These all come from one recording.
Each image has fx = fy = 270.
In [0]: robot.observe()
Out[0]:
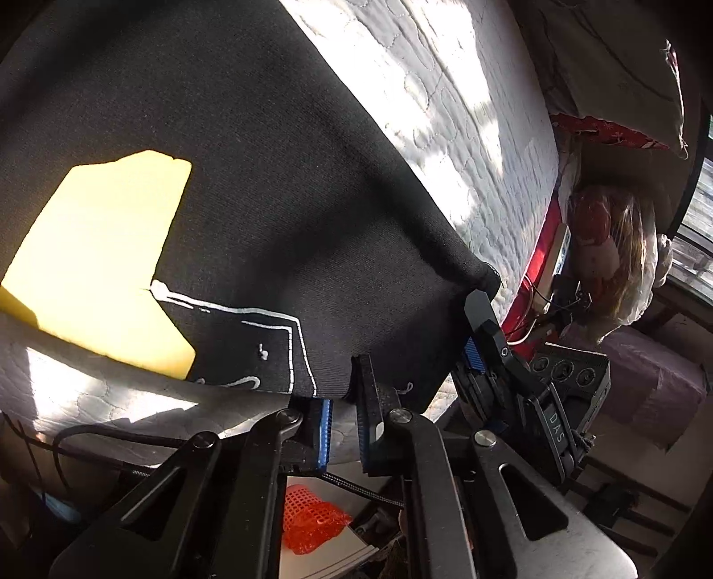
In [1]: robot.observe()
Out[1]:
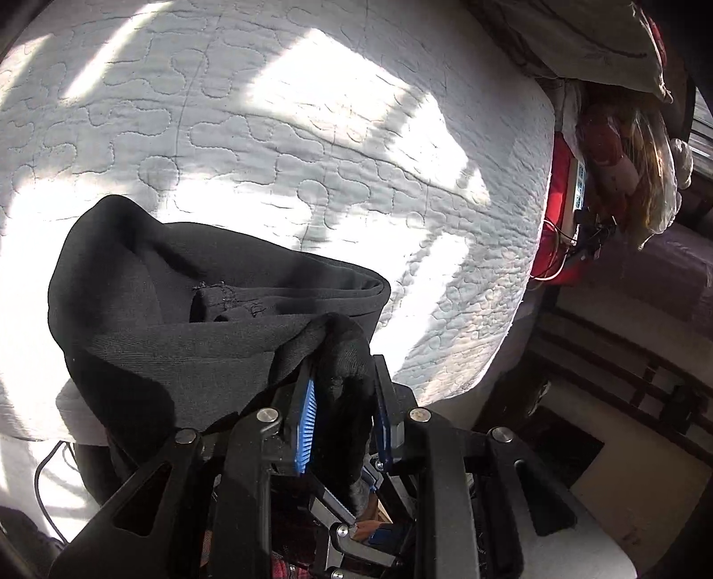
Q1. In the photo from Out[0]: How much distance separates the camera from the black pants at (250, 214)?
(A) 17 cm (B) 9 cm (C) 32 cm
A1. B

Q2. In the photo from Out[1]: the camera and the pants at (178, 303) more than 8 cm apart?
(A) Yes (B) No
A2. A

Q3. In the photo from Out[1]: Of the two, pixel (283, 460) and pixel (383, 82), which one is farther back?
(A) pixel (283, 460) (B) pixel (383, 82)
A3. B

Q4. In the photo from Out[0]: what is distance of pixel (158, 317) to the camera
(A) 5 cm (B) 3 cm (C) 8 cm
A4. C

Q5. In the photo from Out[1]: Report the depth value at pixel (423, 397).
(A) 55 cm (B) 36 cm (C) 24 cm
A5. B

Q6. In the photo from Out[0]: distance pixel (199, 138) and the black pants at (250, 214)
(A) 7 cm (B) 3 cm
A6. B

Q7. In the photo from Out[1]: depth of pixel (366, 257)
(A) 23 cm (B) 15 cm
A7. A

